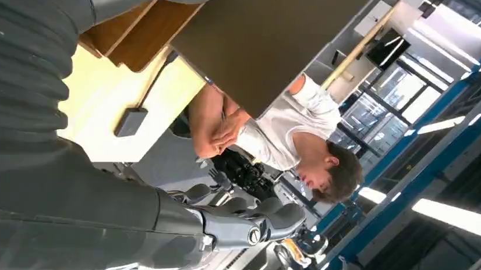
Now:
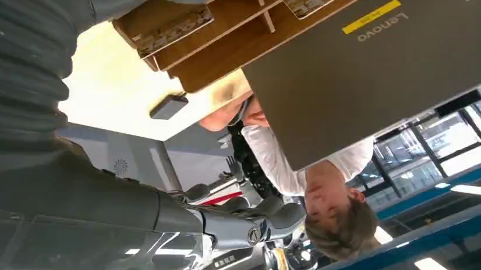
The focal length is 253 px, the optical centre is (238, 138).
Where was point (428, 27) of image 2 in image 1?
out of view
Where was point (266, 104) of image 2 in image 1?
[214, 74]
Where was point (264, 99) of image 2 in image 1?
[210, 71]
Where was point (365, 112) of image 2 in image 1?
[296, 50]
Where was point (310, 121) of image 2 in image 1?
[255, 73]
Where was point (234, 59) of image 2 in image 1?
[167, 30]
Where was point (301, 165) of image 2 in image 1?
[259, 111]
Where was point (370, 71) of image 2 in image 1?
[289, 18]
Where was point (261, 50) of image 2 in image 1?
[187, 15]
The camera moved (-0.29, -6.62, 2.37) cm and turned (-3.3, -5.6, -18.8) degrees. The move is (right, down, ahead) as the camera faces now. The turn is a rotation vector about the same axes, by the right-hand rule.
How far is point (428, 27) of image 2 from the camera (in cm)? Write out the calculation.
Same point in image 1: out of view, so can't triangulate
Depth by eye: about 28.9 cm
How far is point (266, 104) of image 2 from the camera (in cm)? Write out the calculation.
Same point in image 1: (214, 74)
Lens distortion: small
Without the rotation = (214, 74) rotated by (3.3, 5.6, 18.8) degrees = (263, 58)
Parallax in y = 58 - 104 = -46 px
Pixels from centre = 58 - 138 = -80 px
Depth = (focal length * move down - pixels from centre * move ahead) / parallax = (253 * (-6.62) - (-80) * 2.37) / (-46) = (-1674.86 - (-189.6)) / (-46) = -1485.26 / (-46) = 32.3 cm
